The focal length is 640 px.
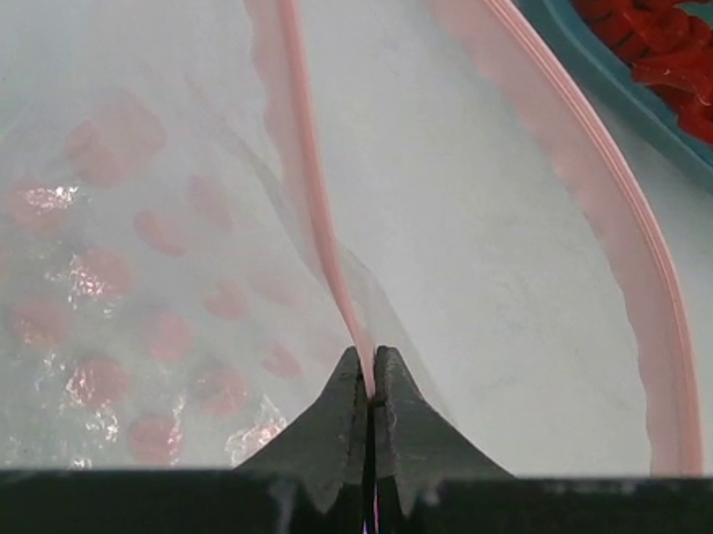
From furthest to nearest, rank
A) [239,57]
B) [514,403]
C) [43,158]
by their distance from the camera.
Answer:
[514,403] → [239,57] → [43,158]

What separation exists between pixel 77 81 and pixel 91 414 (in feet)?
0.53

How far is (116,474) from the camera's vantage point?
3.5cm

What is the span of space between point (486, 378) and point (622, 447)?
0.342 feet

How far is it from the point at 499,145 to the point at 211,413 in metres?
0.22

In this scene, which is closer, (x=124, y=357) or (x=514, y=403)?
(x=124, y=357)

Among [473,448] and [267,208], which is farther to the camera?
[267,208]

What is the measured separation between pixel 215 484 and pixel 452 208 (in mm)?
335

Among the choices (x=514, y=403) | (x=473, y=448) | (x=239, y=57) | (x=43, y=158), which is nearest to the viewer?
(x=473, y=448)

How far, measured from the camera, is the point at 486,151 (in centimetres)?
36.8

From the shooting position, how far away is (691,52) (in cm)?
30.3

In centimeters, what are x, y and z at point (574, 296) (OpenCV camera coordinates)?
(13.0, 1.8, 37.4)

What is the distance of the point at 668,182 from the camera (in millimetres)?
383

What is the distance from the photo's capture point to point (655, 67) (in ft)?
1.00

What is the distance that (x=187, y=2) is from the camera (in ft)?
1.06

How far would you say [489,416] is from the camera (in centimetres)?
35.9

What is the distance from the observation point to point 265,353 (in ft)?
1.10

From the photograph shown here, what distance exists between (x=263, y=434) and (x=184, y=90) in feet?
0.60

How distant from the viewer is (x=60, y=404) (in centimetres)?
31.1

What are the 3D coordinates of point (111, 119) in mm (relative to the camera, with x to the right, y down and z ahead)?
(-119, -71, 313)

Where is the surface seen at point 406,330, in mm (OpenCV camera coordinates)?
(28, 35, 352)

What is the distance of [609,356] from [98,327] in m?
0.29

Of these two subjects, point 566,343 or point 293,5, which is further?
point 566,343
